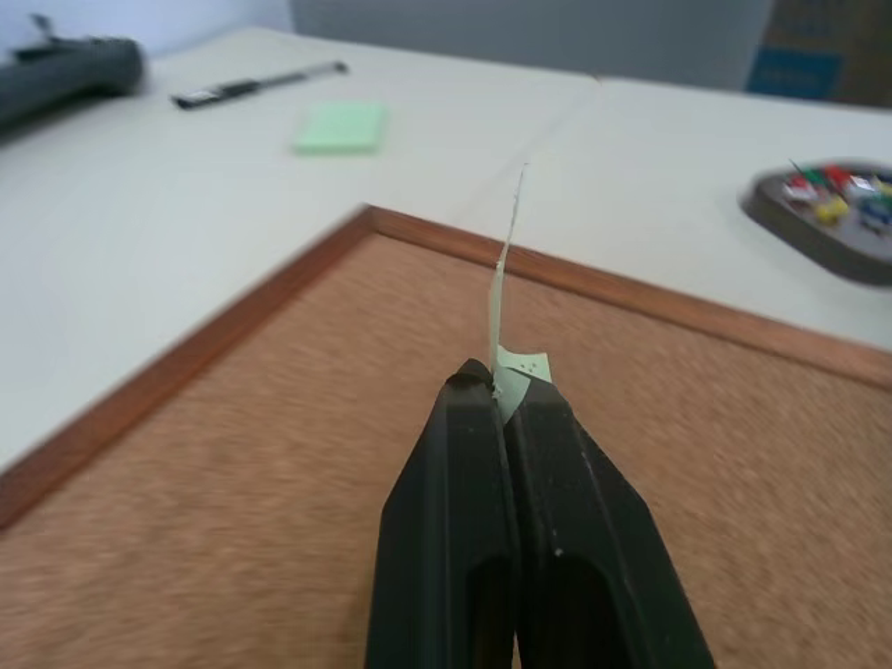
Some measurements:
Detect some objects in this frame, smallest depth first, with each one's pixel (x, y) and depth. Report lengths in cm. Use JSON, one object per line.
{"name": "cork board", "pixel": [234, 524], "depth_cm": 14.1}
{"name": "gray tray", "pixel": [852, 251], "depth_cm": 23.4}
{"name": "colorful push pin", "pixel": [828, 212], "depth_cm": 26.0}
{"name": "colorful push pin", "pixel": [804, 193], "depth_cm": 27.2}
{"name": "colorful push pin", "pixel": [857, 188], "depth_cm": 27.4}
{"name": "colorful push pin", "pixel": [839, 177], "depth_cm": 28.3}
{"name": "colorful push pin", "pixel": [814, 176], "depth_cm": 28.5}
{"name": "green sticky note pad", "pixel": [337, 127], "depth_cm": 36.6}
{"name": "black pen", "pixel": [222, 92], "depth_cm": 42.5}

